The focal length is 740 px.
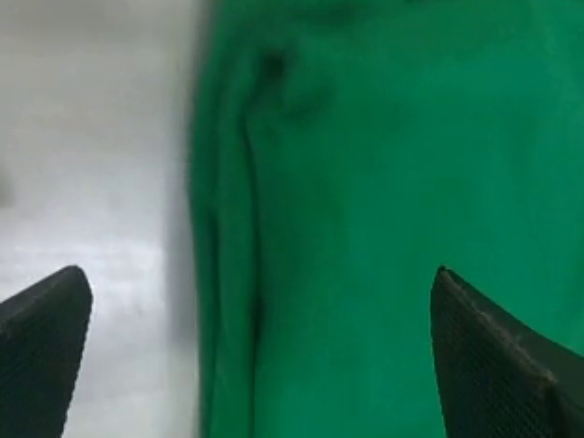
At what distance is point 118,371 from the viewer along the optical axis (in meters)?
0.193

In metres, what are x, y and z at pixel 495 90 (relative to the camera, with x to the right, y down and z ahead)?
(0.060, -0.038, 0.215)

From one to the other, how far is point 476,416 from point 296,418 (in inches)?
4.39

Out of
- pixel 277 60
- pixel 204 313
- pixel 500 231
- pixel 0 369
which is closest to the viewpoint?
pixel 0 369

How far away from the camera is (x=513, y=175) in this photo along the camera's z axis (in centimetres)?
24.2

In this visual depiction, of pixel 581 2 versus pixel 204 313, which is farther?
pixel 581 2

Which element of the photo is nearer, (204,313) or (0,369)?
(0,369)

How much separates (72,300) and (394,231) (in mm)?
105

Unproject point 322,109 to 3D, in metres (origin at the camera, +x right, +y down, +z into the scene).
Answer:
(0.008, -0.027, 0.182)

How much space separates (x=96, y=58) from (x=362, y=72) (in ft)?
0.214

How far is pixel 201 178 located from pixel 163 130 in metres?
0.016

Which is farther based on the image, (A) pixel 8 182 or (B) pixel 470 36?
(B) pixel 470 36

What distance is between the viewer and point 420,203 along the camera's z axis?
21.9 cm

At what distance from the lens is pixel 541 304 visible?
29.1 centimetres

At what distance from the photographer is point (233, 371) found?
0.207m

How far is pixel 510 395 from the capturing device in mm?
99

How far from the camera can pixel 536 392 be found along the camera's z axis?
8.9 cm

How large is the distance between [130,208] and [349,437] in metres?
0.112

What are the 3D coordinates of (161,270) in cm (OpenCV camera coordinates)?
(-3.3, 1.3, 18.9)

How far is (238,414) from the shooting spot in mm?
214

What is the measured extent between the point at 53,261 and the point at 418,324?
0.401 ft

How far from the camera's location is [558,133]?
24.9 cm

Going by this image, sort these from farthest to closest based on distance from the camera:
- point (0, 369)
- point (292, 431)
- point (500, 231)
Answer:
1. point (500, 231)
2. point (292, 431)
3. point (0, 369)
